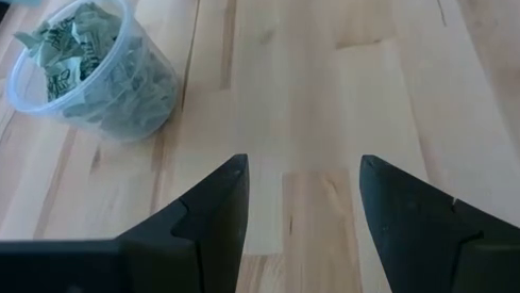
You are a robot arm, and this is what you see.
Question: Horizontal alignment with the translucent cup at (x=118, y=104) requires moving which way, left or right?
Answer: Left.

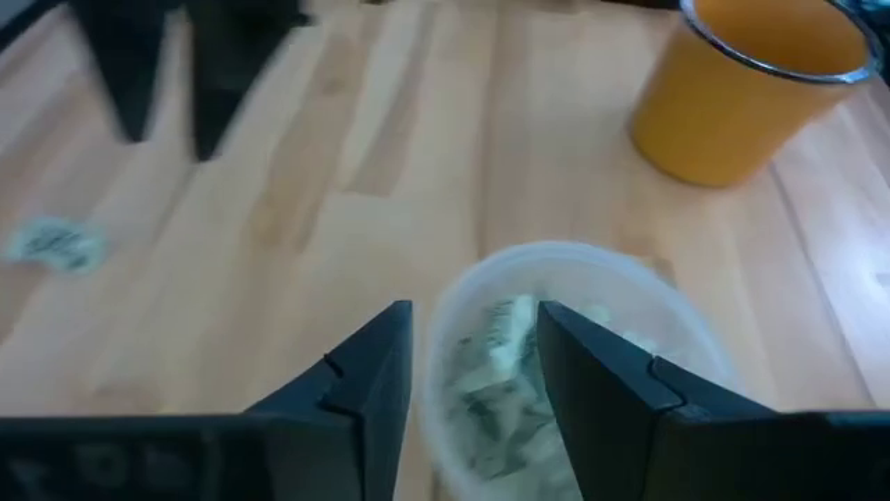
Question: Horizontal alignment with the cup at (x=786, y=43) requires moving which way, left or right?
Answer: Right.

